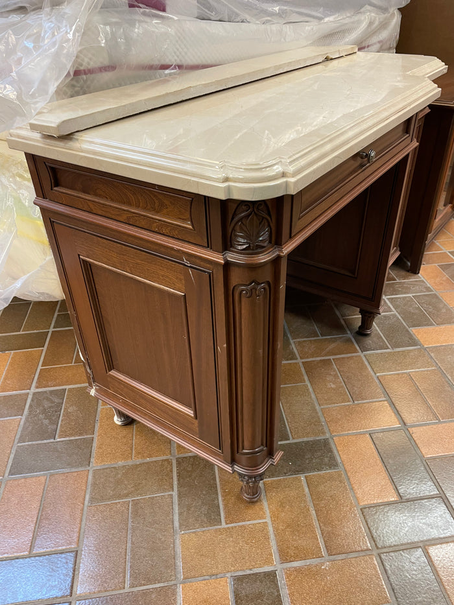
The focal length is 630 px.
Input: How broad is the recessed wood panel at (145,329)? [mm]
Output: 369
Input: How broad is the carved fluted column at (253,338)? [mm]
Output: 118
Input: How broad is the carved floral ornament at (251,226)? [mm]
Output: 83
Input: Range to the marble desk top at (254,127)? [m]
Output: 1.406
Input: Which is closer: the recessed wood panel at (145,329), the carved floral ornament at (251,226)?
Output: carved floral ornament
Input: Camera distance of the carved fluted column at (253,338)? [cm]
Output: 142.6
